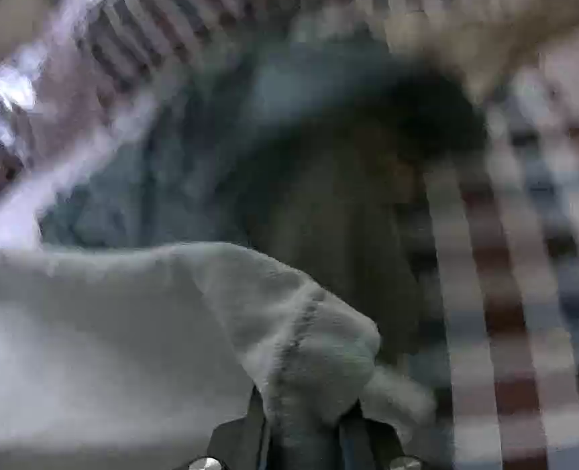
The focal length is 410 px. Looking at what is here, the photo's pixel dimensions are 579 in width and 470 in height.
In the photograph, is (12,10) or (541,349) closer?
(541,349)

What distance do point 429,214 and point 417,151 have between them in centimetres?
4.7

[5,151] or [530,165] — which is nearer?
[530,165]

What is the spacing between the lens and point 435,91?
0.808ft

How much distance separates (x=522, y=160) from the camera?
0.285 metres

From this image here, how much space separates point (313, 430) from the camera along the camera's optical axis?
10.2 centimetres

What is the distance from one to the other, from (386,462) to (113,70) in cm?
79.1

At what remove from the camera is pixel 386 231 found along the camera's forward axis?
9.15 inches

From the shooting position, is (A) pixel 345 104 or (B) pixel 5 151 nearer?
(A) pixel 345 104

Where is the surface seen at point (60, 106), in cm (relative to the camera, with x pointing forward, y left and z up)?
(72.7, 46.7, 27.5)

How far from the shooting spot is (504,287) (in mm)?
237

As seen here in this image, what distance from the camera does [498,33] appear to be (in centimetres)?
36.0

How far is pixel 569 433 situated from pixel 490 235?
0.470 feet

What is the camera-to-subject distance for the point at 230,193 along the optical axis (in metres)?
0.279

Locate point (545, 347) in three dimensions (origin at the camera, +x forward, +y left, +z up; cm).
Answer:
(20.3, -15.1, -6.2)

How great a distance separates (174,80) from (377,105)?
0.523 m

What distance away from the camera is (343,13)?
0.562 metres
